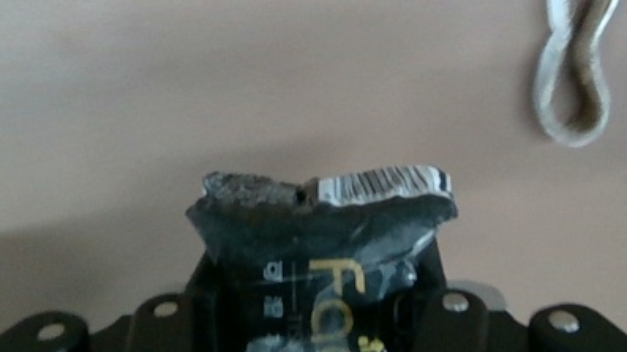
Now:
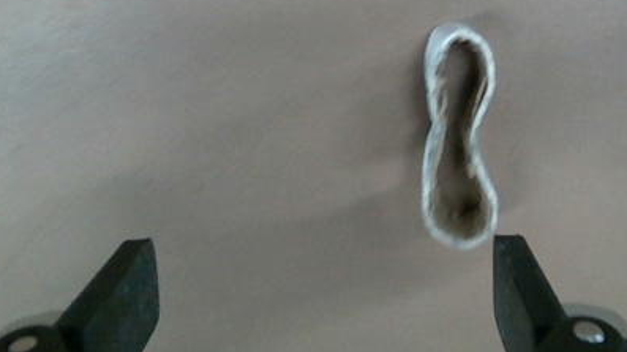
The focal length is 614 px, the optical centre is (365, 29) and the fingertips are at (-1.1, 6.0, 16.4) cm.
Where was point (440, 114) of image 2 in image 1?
[567, 22]
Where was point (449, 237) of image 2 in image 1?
[562, 135]
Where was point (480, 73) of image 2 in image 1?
out of view
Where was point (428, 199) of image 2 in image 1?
[548, 98]
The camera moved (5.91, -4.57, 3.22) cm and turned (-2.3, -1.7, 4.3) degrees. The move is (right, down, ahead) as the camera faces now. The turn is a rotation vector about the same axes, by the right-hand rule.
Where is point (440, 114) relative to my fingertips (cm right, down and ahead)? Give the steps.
In image 1: (567, 22)
Lens distortion: small
With the camera's turn undone = (567, 22) rotated by (2.3, 1.7, -4.3) degrees = (586, -19)
Shift in x = 586 - 440 = 146 px
Pixels from centre = 586 - 365 = 221 px
Depth = (focal length × move right - pixels from centre × move ahead) / shift = (614 × 5.91 - 221 × 3.22) / 146 = (3628.74 - 711.62) / 146 = 2917.12 / 146 = 20.0 cm
Right of the camera = (x - centre x) × depth / focal length = (440 - 365) × 20.0 / 614 = 2.4 cm
Down from the camera = (y - centre y) × depth / focal length = (114 - 29) × 20.0 / 614 = 2.8 cm
From the fingertips = (right, down, depth) - fingertips = (2.4, 2.8, 20.0) - (-1.1, 6.0, 16.4) = (3.5, -3.2, 3.6) cm
Between the fingers? no
